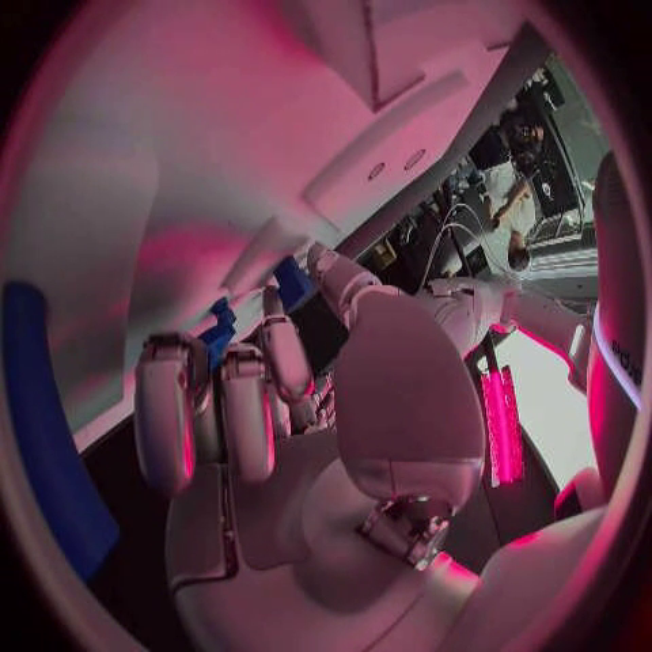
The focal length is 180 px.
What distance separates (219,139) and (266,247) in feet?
0.21

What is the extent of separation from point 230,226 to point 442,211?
0.75 meters

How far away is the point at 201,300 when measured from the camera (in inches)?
3.88

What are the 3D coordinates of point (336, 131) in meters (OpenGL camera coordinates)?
(0.007, 0.067, -0.061)

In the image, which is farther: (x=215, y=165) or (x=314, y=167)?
(x=314, y=167)

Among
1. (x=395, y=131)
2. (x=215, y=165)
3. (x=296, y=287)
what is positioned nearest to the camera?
(x=215, y=165)

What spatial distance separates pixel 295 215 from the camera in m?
0.10

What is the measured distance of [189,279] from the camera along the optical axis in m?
0.07

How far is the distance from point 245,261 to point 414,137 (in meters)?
0.12

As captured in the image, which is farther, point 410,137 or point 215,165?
point 410,137

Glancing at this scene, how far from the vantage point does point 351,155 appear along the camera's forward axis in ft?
0.26

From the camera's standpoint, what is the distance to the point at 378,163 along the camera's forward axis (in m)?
0.09

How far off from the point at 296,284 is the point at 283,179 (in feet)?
0.19

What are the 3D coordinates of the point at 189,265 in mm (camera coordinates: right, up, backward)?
(-57, 21, -67)

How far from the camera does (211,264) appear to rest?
7.9 cm

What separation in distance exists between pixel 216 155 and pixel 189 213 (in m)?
0.02

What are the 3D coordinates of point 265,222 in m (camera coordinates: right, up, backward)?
(-0.028, 0.042, -0.085)

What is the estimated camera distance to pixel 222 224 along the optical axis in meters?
0.07

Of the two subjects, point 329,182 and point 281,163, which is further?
point 329,182

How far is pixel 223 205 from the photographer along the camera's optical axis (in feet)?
0.19

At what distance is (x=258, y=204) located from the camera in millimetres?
71

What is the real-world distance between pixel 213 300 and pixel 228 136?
3.64 inches

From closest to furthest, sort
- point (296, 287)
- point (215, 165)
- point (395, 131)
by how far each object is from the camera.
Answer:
point (215, 165) → point (395, 131) → point (296, 287)
